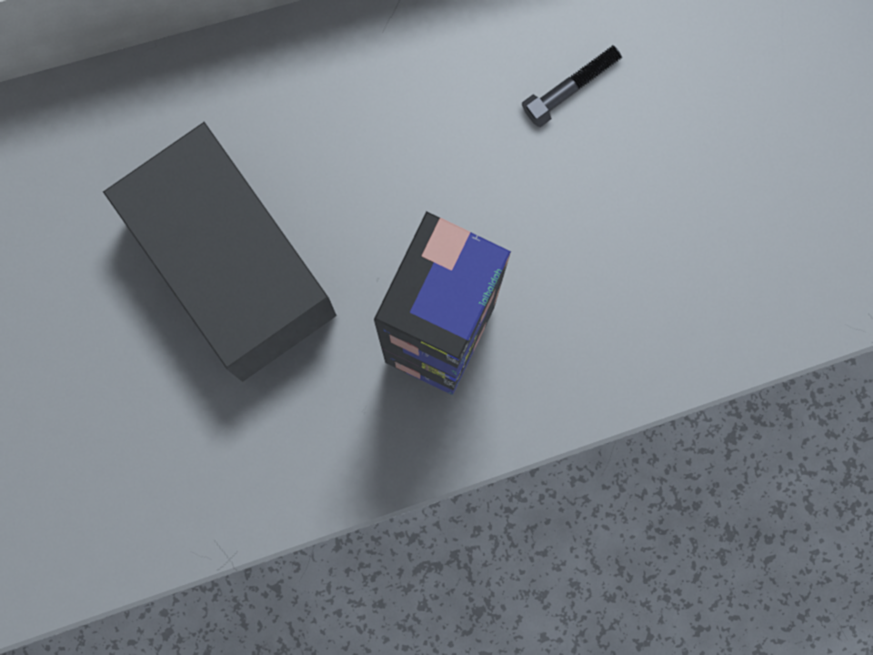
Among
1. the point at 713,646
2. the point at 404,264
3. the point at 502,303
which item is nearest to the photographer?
the point at 404,264

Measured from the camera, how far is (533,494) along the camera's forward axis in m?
1.807

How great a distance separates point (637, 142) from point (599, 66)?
3.9 centimetres

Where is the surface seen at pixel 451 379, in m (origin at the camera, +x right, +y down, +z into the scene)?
(0.006, 0.021, 0.855)

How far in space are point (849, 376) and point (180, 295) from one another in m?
1.055

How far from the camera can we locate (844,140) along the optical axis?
0.956 m

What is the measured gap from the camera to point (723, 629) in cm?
179.6

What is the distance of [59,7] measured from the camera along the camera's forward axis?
86.9cm

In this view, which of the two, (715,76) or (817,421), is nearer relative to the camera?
(715,76)

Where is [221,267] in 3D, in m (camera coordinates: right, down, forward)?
(-0.090, -0.025, 0.873)

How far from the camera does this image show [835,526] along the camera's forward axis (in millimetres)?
1805

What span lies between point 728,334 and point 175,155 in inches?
10.32

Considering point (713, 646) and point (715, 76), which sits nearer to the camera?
point (715, 76)

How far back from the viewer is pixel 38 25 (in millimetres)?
885

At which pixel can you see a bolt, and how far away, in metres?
(568, 87), 0.948 metres

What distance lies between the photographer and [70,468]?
3.087ft

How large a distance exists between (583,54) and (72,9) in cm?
23.5

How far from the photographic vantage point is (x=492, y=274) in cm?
75.0
